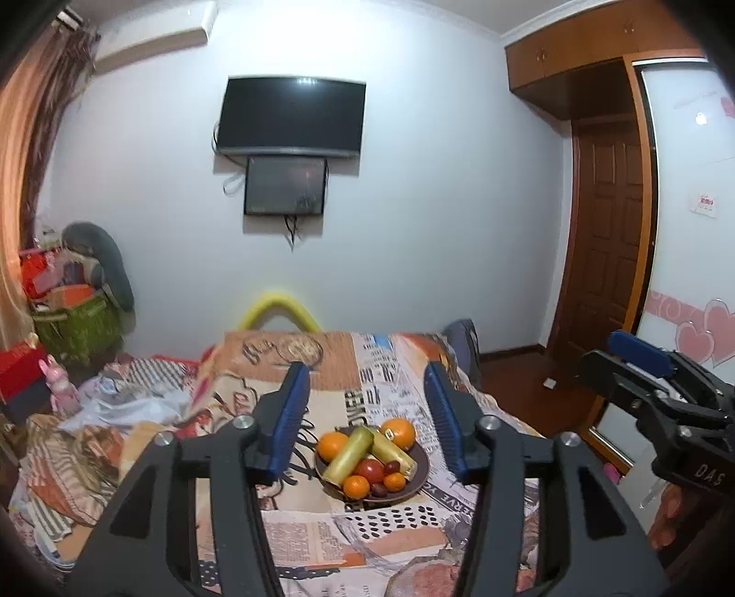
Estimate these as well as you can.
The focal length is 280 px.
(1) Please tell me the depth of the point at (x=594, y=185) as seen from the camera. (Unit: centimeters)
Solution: 149.0 centimeters.
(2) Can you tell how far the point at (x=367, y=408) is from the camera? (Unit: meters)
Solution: 0.580 meters.
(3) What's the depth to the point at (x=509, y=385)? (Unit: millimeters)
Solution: 1694 millimeters.
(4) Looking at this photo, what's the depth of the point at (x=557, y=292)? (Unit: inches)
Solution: 76.7 inches.
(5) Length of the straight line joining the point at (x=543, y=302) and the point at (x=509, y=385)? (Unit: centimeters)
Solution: 82.2 centimeters.
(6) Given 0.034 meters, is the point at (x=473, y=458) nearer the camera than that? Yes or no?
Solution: No.
